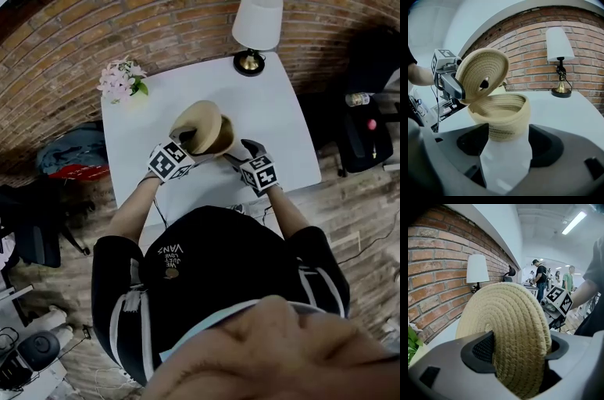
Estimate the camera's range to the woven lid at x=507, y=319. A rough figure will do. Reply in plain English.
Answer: 9 centimetres, roughly.
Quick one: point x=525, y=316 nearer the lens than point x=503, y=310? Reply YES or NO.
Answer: YES.
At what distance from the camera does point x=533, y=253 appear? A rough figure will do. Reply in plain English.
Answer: Point x=533, y=253 sits about 202 centimetres away.
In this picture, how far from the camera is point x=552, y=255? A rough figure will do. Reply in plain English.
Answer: Looks like 171 centimetres.
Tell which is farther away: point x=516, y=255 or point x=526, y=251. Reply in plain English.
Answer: The more distant is point x=526, y=251.
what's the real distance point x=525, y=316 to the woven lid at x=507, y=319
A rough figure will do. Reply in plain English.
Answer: They're about 3 centimetres apart.
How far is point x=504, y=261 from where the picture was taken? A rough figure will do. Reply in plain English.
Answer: I'd say 96 centimetres.
